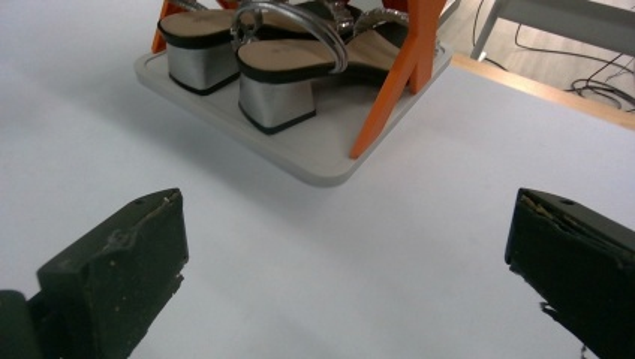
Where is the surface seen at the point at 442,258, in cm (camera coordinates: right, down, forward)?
(8.0, 5.1, 20.7)

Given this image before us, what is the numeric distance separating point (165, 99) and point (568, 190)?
1.132 ft

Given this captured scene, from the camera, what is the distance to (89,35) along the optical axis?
0.36 meters

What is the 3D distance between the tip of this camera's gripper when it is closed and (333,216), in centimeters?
11.2

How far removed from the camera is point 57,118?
27.0 centimetres

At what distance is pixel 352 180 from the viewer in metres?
0.24

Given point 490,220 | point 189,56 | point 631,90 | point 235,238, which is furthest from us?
point 631,90

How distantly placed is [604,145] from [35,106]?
0.50 meters

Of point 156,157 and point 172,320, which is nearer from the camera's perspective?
point 172,320

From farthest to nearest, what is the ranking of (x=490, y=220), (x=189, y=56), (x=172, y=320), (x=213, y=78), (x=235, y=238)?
(x=213, y=78)
(x=189, y=56)
(x=490, y=220)
(x=235, y=238)
(x=172, y=320)

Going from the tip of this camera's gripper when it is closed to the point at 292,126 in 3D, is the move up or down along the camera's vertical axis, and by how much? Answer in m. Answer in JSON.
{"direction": "up", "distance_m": 0.049}

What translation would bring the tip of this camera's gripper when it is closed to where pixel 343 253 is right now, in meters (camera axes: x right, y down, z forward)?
(0.008, 0.040, 0.092)

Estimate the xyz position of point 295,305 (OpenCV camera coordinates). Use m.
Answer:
(-0.012, 0.071, 0.182)

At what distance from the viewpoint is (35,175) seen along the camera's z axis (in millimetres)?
230

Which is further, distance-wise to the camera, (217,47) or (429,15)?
(217,47)

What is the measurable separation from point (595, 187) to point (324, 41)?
240 mm

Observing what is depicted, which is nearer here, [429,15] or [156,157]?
[429,15]

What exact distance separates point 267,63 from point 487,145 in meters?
0.20

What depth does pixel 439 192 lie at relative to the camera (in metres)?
0.24

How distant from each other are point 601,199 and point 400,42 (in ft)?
0.75

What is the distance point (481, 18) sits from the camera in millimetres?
1937

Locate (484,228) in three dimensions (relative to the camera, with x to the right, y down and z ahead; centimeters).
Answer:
(11.6, 3.4, 22.4)

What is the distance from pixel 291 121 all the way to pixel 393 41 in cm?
17.2

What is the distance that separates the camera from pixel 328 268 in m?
0.20

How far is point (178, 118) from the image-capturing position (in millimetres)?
277

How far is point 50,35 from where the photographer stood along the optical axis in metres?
0.35

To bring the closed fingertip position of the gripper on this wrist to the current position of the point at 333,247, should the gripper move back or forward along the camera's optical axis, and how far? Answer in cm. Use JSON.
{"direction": "forward", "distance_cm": 9.4}
